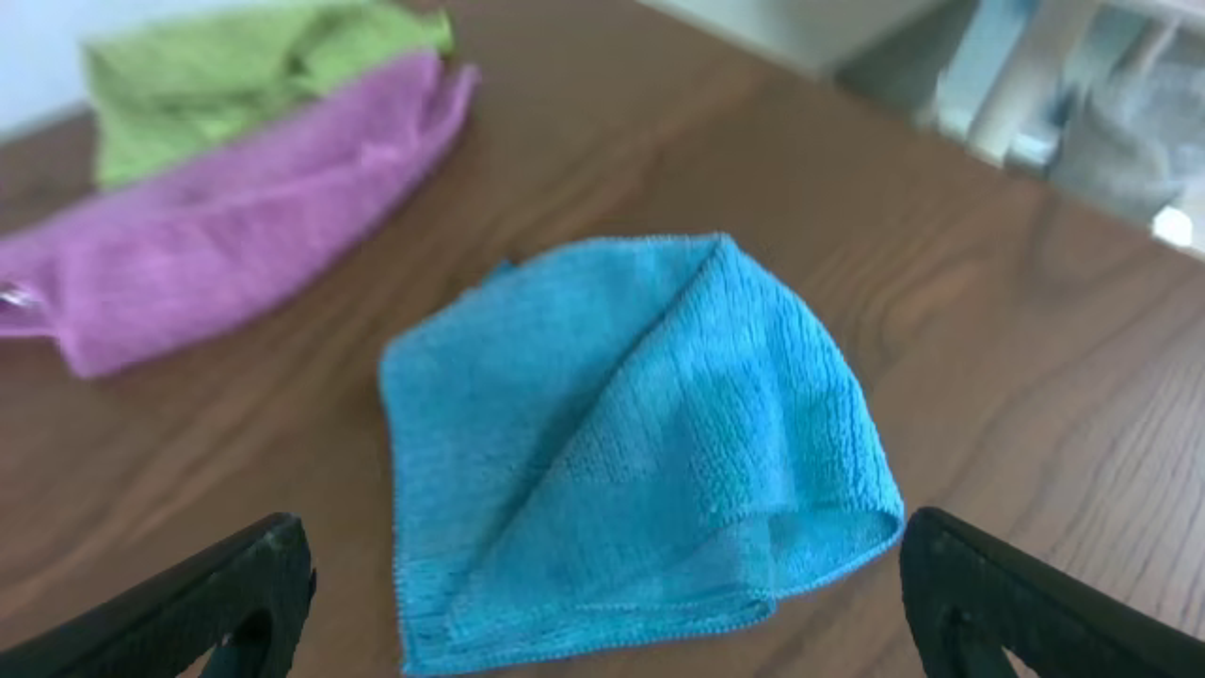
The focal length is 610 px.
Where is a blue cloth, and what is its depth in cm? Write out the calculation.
Position in the image: (646, 486)
Opposite edges: (394, 477), (865, 403)
Size in the image = sqrt((865 - 394)^2 + (477 - 403)^2) = 477 px
Actual size: about 20.5 cm
Distance from the camera = focal length * actual size / size in the image = 610 * 20.5 / 477 = 26.2 cm
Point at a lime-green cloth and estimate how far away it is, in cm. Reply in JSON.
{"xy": [194, 78], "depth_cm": 37.3}
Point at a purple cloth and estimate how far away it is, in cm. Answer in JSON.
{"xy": [181, 253], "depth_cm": 30.0}
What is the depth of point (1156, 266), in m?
0.342
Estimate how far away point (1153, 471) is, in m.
0.270
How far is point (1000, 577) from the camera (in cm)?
7.3
